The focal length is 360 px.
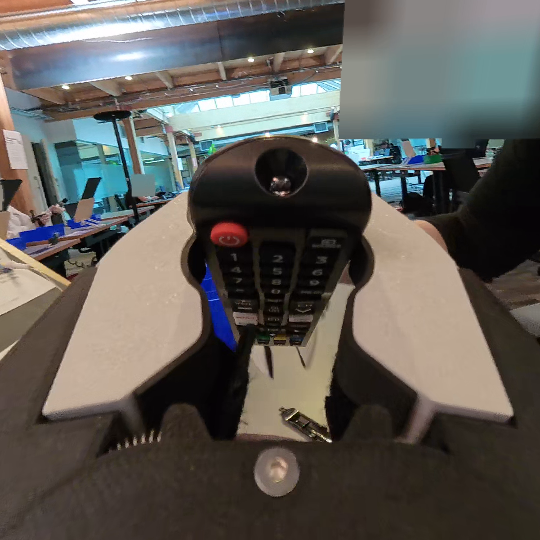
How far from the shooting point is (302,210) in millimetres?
85

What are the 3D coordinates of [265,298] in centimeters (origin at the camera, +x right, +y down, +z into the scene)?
(-0.1, 0.8, 12.6)

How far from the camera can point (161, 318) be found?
79mm

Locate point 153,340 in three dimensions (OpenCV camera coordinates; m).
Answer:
(-0.023, 0.013, 0.074)

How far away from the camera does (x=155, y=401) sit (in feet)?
0.226

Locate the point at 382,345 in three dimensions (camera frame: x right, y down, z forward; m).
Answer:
(0.022, 0.014, 0.073)

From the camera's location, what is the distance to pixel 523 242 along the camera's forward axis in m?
0.447

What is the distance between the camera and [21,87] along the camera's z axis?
4.068 meters

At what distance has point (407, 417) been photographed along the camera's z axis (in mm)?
68

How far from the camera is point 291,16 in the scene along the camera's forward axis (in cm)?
384.0

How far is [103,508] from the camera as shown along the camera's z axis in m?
0.051

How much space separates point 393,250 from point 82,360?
0.074 meters

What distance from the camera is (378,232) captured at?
3.96 inches

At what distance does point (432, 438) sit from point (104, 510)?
0.051 m
